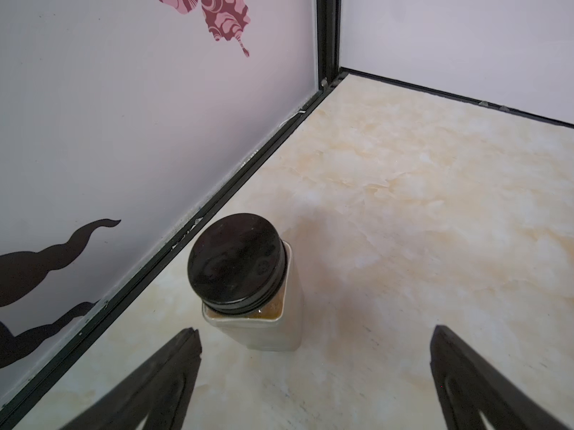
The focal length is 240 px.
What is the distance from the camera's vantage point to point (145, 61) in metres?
0.220

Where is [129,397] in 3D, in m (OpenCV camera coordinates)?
(-0.040, 0.044, 0.068)

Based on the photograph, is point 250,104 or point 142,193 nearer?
point 142,193

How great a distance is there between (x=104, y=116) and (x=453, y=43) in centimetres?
43.4

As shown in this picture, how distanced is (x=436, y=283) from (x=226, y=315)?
0.172 m

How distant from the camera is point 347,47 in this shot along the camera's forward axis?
0.407 meters

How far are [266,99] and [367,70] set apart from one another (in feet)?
0.660

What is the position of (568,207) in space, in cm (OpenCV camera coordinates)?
(28.0, -0.6, 21.0)

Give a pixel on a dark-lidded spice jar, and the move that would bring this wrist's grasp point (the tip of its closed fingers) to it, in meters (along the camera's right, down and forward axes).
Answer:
(239, 261), offset (-0.029, -0.028, 0.013)

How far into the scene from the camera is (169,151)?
268mm

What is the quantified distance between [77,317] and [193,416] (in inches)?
6.49

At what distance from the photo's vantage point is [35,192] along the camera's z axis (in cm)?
19.9

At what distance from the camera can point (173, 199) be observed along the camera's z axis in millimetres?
293

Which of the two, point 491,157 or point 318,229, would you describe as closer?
point 318,229

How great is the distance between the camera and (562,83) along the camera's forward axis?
0.272m

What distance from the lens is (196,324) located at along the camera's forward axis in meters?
0.201

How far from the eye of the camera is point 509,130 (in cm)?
28.0
